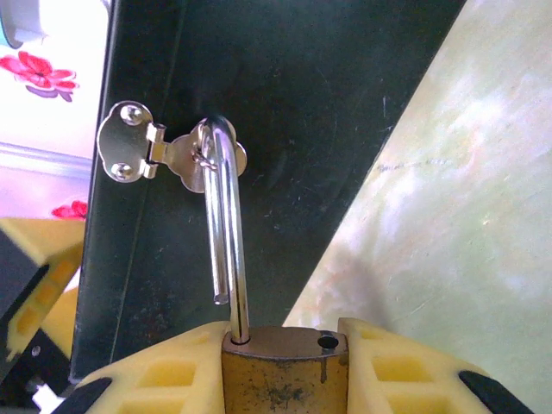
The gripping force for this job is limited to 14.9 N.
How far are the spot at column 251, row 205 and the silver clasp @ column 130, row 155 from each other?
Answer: roughly 0.042 m
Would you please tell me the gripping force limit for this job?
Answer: The gripping force limit is 14.9 N.
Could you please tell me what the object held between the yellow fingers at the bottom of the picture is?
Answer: It is a padlock with a worn brass-coloured body.
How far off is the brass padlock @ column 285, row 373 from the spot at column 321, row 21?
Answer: roughly 0.083 m
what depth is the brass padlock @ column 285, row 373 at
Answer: roughly 0.071 m
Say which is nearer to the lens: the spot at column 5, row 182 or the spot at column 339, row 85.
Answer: the spot at column 339, row 85
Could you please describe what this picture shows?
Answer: A gripper with yellow fingers holds an open padlock whose shackle reaches over a silver metal latch on a dark box-like object, which rests on a pale marbled surface.
